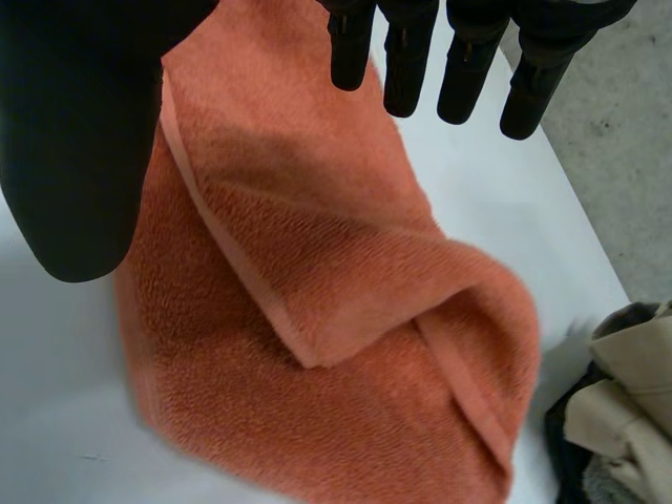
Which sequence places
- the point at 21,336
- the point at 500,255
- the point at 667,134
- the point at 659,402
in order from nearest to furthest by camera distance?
the point at 21,336 → the point at 659,402 → the point at 500,255 → the point at 667,134

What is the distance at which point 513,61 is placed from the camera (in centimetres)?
67.9

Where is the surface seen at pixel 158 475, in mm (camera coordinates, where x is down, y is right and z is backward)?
(89, -69, -162)

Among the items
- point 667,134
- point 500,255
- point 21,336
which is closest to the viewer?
point 21,336

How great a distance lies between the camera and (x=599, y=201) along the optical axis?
0.639 m

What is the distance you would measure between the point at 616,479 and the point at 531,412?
8.2cm

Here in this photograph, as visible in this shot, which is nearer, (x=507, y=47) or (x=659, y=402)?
(x=659, y=402)

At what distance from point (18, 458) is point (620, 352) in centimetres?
30.2

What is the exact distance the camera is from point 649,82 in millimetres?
571

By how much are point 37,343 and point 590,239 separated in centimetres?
67.7

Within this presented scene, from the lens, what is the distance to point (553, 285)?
1.475 feet

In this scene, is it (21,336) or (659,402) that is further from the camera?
(659,402)

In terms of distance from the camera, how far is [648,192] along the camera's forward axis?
1.954 feet

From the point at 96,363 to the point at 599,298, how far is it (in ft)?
1.890

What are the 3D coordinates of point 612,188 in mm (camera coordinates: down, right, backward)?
(-91, 426, -623)

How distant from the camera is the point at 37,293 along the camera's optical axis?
0.516 ft

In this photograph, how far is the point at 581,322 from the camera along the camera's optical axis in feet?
1.501

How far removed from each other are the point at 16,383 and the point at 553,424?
34.3cm

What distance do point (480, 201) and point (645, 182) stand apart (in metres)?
0.367

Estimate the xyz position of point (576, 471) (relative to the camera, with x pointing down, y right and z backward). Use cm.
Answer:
(15.9, 17.4, -29.1)

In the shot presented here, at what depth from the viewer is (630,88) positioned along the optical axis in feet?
1.922

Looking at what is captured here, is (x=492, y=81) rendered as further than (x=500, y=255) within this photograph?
Yes

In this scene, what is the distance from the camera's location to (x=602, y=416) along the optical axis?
0.246 meters
